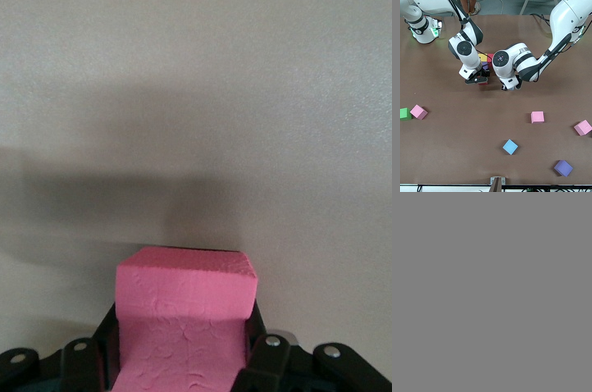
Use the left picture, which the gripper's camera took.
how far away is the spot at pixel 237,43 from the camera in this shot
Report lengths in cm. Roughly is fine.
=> About 17cm.
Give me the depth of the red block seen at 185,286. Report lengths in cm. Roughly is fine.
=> Roughly 13cm from the viewpoint.
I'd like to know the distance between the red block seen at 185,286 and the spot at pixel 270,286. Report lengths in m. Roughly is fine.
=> Looks like 0.08m.
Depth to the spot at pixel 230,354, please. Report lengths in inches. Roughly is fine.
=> It's 5in away.
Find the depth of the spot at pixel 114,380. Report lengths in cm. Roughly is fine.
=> Roughly 13cm from the viewpoint.
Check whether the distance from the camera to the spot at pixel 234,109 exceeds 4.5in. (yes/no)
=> Yes
